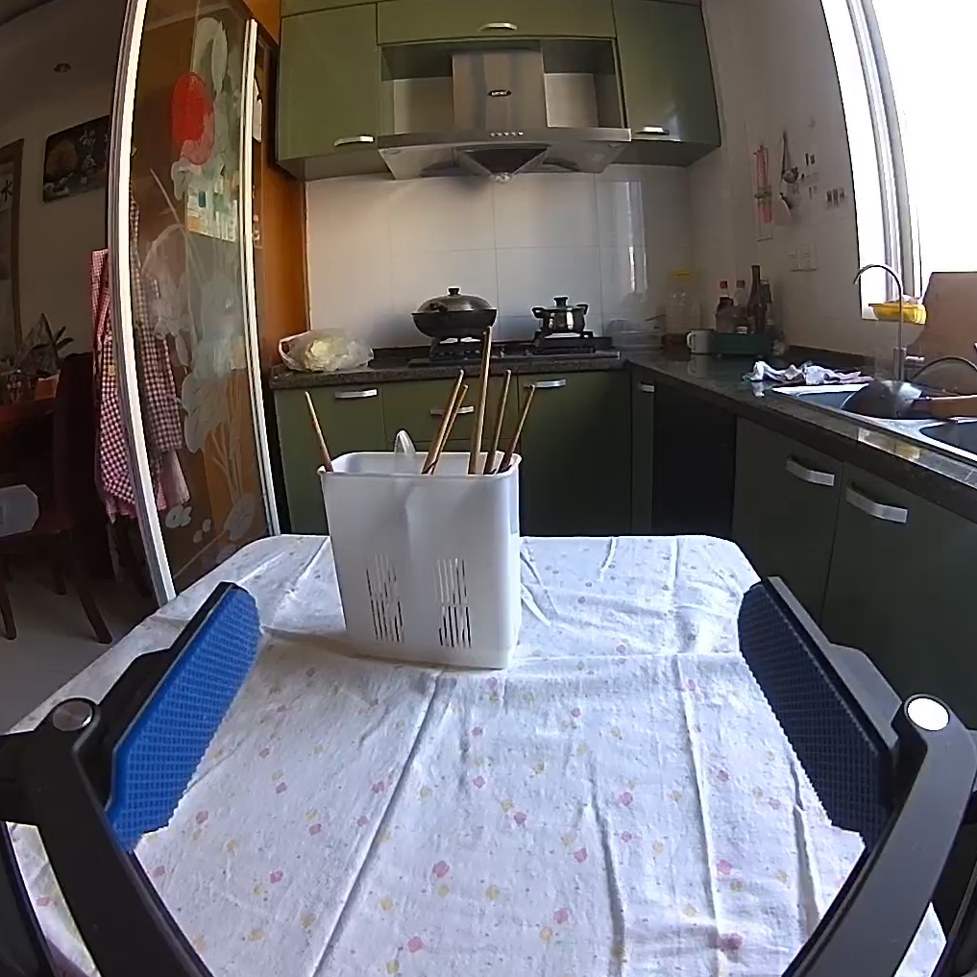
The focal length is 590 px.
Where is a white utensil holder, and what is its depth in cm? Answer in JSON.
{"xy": [425, 549], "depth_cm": 41.7}
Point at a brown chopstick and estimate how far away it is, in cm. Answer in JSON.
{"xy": [488, 466], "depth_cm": 43.2}
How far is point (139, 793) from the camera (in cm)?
6.3
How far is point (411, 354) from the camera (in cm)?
242.1
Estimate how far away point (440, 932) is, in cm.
20.0
